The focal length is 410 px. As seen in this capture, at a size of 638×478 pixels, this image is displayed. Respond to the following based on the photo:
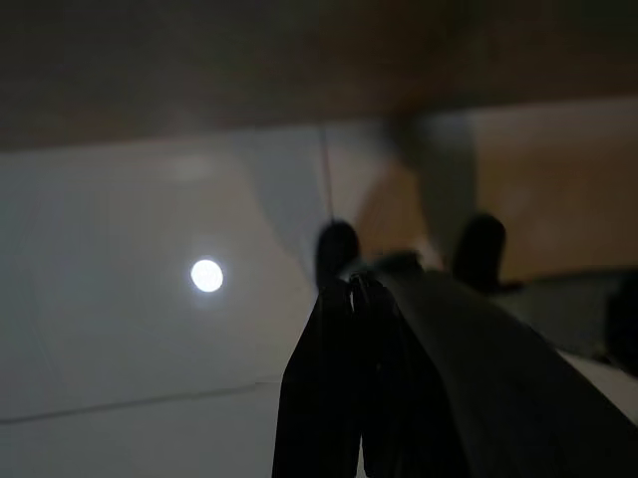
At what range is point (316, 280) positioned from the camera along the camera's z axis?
2.080ft

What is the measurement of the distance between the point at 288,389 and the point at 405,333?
0.02 meters

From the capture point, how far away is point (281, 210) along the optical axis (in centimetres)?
61.1

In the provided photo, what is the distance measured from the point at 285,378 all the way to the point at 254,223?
0.55 m

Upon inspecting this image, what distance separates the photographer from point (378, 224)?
627 mm

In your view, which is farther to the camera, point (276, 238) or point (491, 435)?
point (276, 238)

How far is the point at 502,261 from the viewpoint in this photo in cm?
65.4

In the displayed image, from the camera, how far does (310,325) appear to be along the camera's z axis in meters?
0.08

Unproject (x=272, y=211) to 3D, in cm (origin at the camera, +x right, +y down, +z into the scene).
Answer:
(-7.3, -3.9, 61.0)

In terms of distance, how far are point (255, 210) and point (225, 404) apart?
31.3cm

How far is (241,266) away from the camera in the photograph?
2.028 ft

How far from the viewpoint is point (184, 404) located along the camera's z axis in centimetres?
63.3

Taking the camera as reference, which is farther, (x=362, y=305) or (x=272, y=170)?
(x=272, y=170)

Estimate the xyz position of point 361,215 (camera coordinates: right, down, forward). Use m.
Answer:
(0.062, -0.034, 0.623)

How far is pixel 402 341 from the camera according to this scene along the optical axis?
7.4 cm

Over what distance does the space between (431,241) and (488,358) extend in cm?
56.1

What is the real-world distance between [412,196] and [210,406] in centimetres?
45.9

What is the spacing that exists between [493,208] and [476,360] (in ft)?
1.97

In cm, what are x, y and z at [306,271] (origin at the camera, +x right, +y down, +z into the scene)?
(-2.3, 5.3, 62.9)

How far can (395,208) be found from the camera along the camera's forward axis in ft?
2.05

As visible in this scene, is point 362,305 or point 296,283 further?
point 296,283
